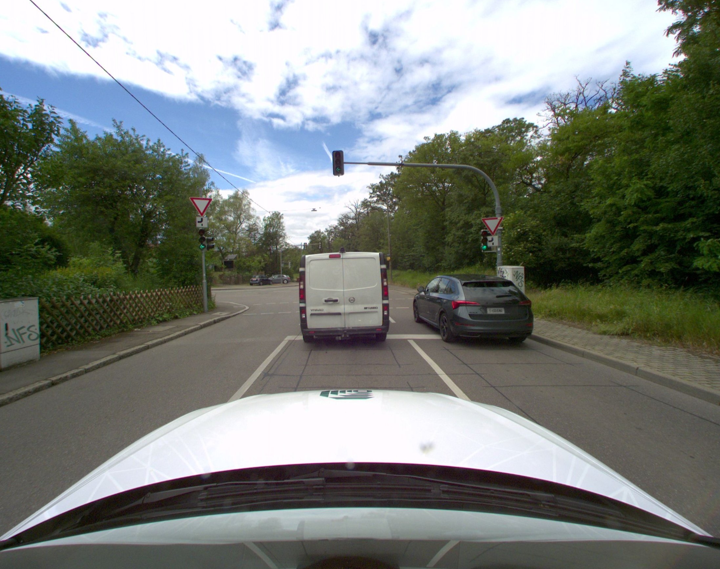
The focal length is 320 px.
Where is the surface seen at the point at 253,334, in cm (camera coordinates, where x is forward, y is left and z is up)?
(808, 276, -125)

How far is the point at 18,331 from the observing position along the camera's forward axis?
5.01m

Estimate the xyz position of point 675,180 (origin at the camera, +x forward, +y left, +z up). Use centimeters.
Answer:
(1009, -950, 312)

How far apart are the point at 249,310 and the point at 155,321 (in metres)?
4.64

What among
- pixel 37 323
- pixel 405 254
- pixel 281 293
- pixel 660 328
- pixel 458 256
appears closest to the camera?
pixel 37 323

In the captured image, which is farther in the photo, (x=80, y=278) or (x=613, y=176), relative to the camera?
(x=613, y=176)

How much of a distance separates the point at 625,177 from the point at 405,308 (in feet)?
29.5

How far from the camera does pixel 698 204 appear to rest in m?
9.83

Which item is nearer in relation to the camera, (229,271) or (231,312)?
(231,312)

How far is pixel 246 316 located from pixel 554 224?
15237 millimetres

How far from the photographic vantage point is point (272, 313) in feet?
40.7

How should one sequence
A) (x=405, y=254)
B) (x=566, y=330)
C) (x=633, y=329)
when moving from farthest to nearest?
(x=405, y=254) > (x=566, y=330) > (x=633, y=329)

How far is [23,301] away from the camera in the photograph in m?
5.09

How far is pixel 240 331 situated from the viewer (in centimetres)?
851

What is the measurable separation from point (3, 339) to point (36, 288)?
2298mm

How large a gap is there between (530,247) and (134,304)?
1682cm

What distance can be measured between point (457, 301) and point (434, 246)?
2411 centimetres

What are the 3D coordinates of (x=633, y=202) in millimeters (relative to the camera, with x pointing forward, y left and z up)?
(10570, -8645, 2583)

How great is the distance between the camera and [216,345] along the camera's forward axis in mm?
6985

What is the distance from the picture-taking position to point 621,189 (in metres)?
11.7

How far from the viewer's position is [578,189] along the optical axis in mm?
15658

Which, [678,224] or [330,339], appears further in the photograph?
[678,224]

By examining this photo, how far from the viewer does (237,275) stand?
140 feet
